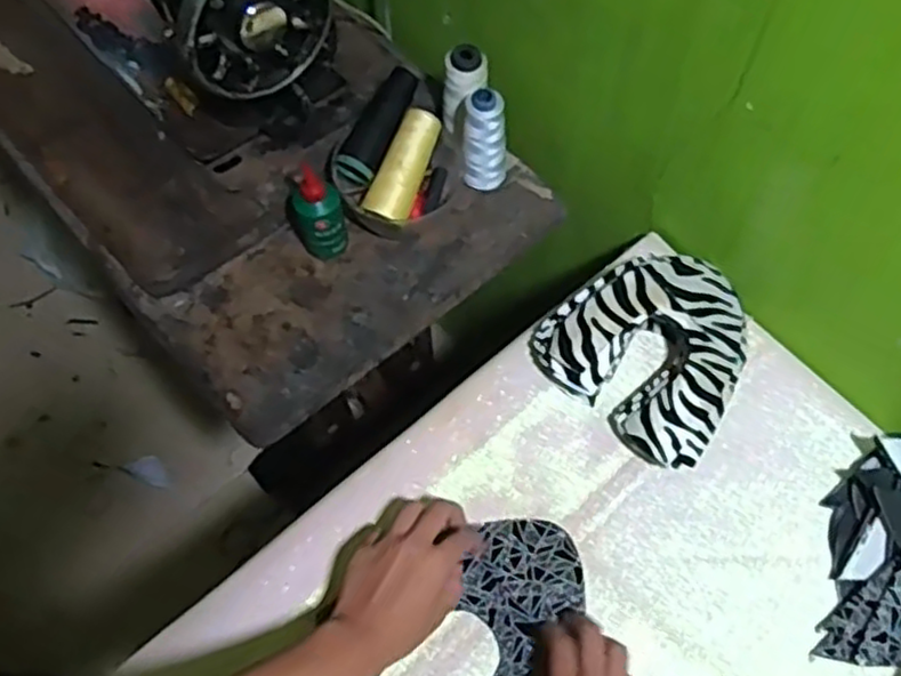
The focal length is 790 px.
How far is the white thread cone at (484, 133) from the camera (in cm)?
77.1
